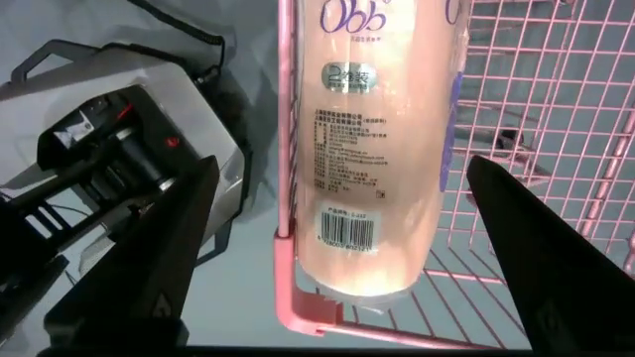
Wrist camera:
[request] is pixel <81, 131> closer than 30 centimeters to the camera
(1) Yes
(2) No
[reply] (2) No
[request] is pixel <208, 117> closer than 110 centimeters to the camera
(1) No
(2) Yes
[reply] (2) Yes
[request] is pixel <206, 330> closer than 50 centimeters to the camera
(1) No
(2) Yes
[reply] (1) No
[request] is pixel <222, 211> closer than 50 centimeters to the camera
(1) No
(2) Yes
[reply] (1) No
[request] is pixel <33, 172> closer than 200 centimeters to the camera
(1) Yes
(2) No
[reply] (1) Yes
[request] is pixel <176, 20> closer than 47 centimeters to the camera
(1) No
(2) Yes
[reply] (1) No
